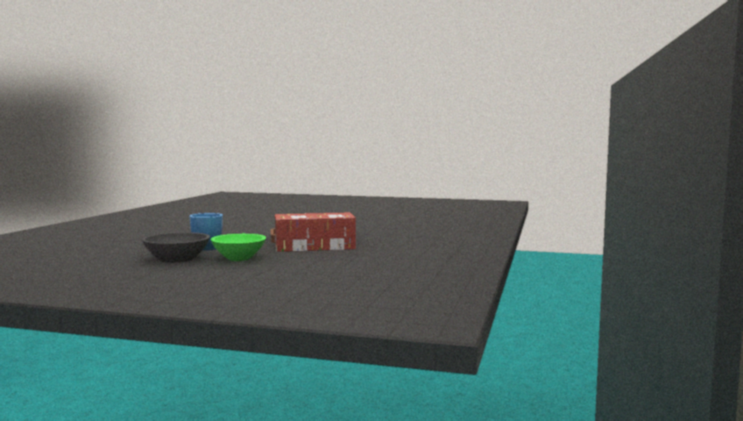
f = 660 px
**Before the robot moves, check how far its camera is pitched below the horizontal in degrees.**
Around 7°

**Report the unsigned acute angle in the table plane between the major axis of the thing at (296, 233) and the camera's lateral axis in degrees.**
Around 10°

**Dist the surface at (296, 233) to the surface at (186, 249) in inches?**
Around 7.1 in

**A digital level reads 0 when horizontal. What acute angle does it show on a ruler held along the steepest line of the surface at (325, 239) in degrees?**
Around 90°

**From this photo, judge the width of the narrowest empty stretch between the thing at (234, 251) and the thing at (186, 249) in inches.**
Around 0.2 in

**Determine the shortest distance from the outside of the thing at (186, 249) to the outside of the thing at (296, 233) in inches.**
Around 4.1 in

